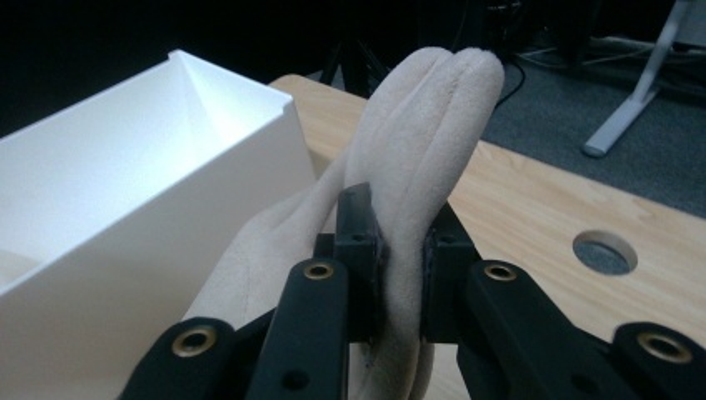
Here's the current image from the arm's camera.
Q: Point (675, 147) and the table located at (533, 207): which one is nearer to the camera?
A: the table located at (533, 207)
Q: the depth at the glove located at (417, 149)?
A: 87 mm
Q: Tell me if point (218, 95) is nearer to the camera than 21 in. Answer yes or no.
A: yes
